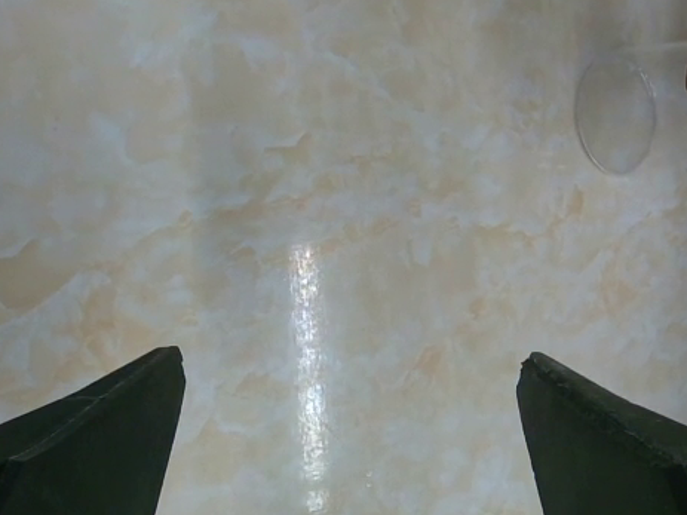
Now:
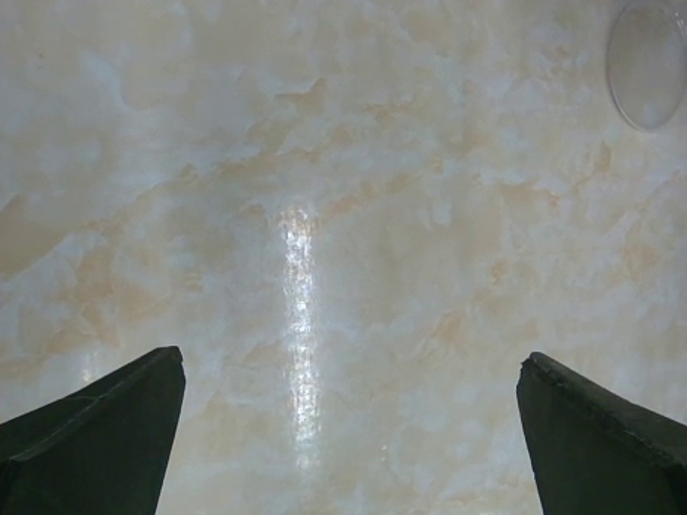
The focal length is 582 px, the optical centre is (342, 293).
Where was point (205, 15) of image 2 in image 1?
[201, 80]
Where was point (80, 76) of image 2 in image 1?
[90, 135]
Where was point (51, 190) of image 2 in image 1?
[61, 235]
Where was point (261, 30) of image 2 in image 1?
[252, 92]
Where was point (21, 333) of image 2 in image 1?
[31, 363]
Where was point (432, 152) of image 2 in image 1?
[411, 197]
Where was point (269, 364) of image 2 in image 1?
[258, 394]
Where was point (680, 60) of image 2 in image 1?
[647, 110]
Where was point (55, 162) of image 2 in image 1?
[66, 210]
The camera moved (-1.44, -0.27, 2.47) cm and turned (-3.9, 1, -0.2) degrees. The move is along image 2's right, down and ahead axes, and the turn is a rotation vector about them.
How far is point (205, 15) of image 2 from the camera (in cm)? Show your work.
Same point in image 1: (201, 80)
Lens distortion: small
With the camera's turn undone = (201, 80) rotated by (3.9, -1, 0.2) degrees = (187, 32)
Disparity in x = 187 − 205 = -18 px
Pixels from centre = 187 − 342 = -155 px
Depth = (focal length × move right − pixels from centre × move ahead) ÷ disparity = (582 × (-1.44) − (-155) × 2.47) ÷ (-18) = (-838.08 − (-382.85)) ÷ (-18) = -455.23 ÷ (-18) = 25.3 cm
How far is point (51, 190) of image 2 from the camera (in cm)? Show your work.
Same point in image 1: (61, 235)
Lens distortion: small
With the camera's turn undone = (61, 235) rotated by (3.9, -1, 0.2) degrees = (46, 193)
Disparity in x = 46 − 51 = -5 px, too small to triangulate
Estimated depth ≈ 24.1 cm
